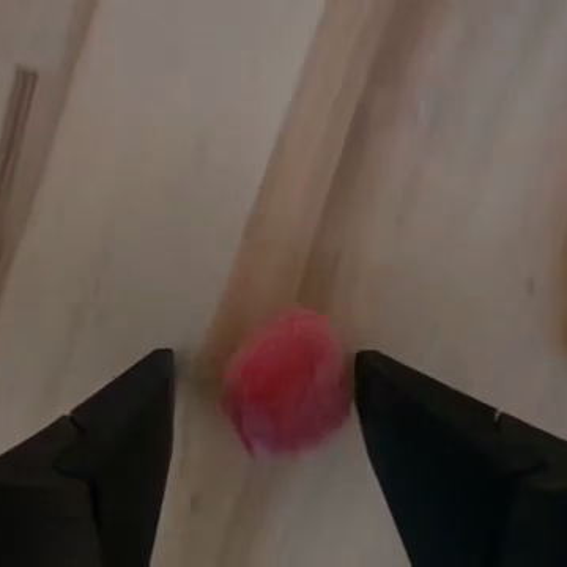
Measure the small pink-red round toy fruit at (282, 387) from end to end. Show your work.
True size ≈ 2.7 cm
Edge pixels: (228, 418), (345, 353)
Size in the image = √((345 − 228)² + (418 − 353)²) = 134 px
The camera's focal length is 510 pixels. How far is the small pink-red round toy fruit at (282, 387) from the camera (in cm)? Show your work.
Depth = focal length × true size ÷ size in the image = 510 × 2.7 ÷ 134 = 10.3 cm
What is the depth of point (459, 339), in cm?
11.3
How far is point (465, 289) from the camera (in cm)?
11.2
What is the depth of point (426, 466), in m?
0.08
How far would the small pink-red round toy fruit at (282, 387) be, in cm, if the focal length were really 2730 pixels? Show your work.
Depth = focal length × true size ÷ size in the image = 2730 × 2.7 ÷ 134 = 55.0 cm
